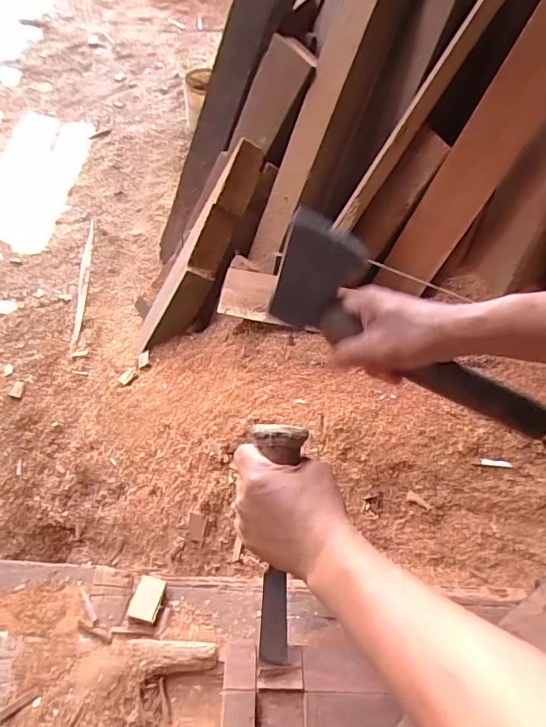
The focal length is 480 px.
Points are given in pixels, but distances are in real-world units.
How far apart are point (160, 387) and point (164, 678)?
0.717m

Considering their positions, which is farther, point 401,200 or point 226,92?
point 226,92

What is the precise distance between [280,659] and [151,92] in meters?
2.284

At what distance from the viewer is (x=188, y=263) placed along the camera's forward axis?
1.118 metres

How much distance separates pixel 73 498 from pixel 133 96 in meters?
1.780

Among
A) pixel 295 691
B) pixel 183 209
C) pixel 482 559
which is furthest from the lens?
pixel 183 209

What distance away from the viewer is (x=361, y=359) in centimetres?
45.9

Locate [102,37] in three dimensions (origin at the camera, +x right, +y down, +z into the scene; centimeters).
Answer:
(-82.3, -157.7, 232.2)

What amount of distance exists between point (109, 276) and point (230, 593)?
1.229m

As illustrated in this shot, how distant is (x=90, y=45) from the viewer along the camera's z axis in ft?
7.502

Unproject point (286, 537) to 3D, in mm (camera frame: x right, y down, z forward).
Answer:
(12, 148, 408)

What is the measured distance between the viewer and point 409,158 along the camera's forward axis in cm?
92.6

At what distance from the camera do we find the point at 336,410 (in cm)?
83.5

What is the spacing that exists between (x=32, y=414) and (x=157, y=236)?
700 mm

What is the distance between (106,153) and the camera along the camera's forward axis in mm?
1847

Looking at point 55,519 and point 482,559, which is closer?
point 482,559

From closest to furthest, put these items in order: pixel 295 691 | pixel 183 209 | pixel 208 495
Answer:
pixel 295 691
pixel 208 495
pixel 183 209

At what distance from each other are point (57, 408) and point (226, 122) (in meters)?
0.864

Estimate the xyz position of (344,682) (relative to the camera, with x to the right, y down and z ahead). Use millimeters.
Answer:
(66, 296, 445)

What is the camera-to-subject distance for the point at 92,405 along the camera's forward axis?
4.060 feet

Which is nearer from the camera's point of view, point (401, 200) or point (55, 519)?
point (401, 200)

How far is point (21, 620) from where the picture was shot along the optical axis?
0.487m

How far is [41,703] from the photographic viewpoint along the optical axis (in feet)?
1.455
